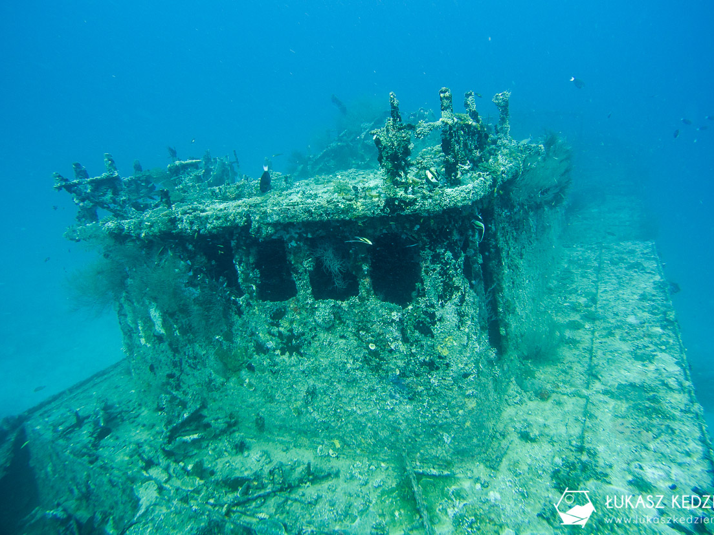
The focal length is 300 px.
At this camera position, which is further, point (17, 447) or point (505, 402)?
point (17, 447)

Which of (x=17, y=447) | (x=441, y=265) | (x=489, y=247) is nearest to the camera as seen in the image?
(x=441, y=265)

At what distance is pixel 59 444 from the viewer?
5214 millimetres

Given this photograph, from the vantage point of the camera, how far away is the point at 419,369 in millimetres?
3194

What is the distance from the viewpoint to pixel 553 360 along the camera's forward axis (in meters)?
4.45

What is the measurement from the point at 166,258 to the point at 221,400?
222cm

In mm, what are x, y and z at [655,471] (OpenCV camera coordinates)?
(3022, 2061, 2893)

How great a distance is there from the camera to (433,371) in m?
3.15

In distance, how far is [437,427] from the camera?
3261 millimetres

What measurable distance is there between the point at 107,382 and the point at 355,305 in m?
7.31

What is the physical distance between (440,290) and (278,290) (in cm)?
200

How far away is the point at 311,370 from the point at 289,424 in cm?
96

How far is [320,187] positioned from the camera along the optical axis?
4.34 meters

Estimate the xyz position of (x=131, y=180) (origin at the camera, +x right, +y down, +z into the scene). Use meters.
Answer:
(-4.86, -1.89, 6.69)

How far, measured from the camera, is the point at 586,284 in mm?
6433

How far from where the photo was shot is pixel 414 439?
339 centimetres

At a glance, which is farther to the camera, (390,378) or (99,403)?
(99,403)

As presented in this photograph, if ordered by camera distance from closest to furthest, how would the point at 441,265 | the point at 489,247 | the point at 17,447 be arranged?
the point at 441,265
the point at 489,247
the point at 17,447

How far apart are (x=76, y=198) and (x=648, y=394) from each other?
9996mm

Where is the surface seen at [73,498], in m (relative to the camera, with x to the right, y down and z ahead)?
(-4.27, 3.49, 4.71)

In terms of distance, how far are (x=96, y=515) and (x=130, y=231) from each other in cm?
390

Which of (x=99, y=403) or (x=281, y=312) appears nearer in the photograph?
(x=281, y=312)

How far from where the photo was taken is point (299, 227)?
331 centimetres
